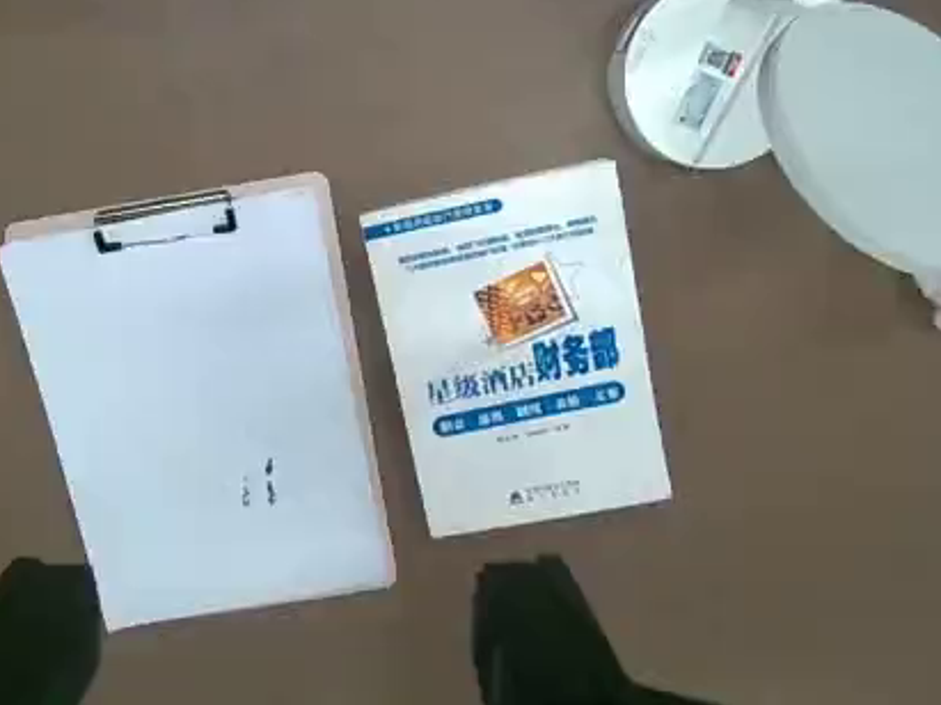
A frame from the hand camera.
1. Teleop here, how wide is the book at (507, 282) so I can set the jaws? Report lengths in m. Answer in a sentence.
To fit around the book at (507, 282), the fingers should spread 0.167m.
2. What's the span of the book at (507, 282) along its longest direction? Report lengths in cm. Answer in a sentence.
A ruler laid along the book at (507, 282) would read about 24.1cm.
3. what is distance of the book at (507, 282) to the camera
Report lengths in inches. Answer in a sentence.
In this image, the depth of the book at (507, 282) is roughly 23.1in.
